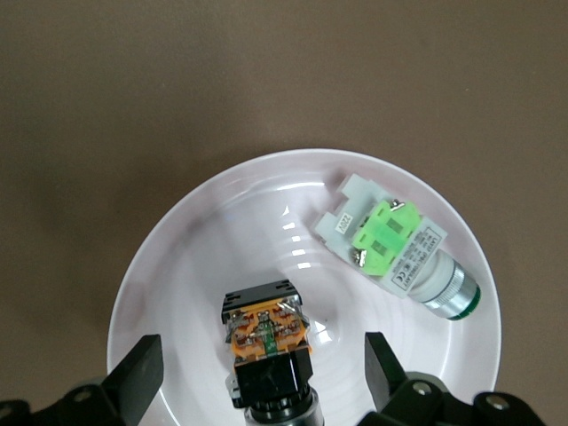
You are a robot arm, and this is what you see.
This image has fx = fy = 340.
Guess how far the orange switch at (267,341) is from the lens. about 14.3 cm
Is the spot at (519,392) located more distant from the camera compared to the spot at (248,128)? yes
Is the camera more than 7 cm away from the green switch at (399,253)? yes
What is the depth value of the spot at (334,322)? about 17.3 cm
If I'm looking through this camera, how far away is the spot at (211,136)? about 16.3 cm
